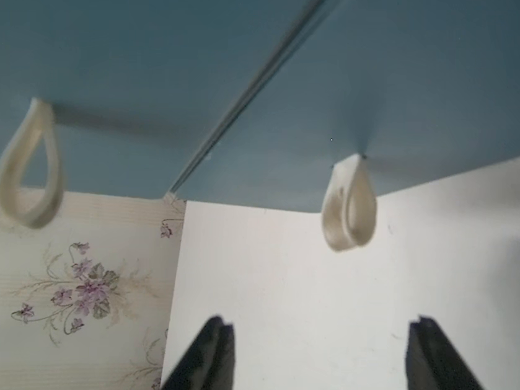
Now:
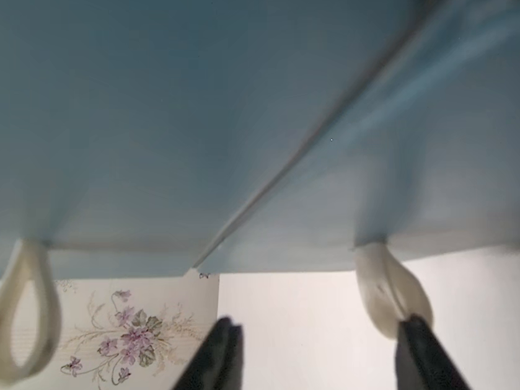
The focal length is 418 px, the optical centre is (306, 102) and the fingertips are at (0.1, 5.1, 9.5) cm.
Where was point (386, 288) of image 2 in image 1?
[345, 193]
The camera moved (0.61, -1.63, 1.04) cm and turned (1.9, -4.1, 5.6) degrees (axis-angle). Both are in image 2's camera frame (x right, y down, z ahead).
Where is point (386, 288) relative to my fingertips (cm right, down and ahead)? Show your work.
In image 1: (345, 193)
Lens distortion: small
Corrected for the turn = (345, 193) rotated by (-1.9, 4.1, -5.6) degrees = (385, 203)
Shift in y = 203 - 288 = -85 px
Pixels from centre = 203 - 102 = 101 px
Depth = (focal length × move down - pixels from centre × move ahead) / shift = (418 × (-1.63) - 101 × 1.04) / (-85) = (-681.34 - 105.04) / (-85) = -786.38 / (-85) = 9.3 cm
Right of the camera ≈ 1.8 cm
Down from the camera ≈ 3.8 cm
From the fingertips = (right, down, depth) - fingertips = (1.8, 3.8, 9.3) - (0.1, 5.1, 9.5) = (1.7, -1.3, -0.2) cm
Between the fingers? maybe
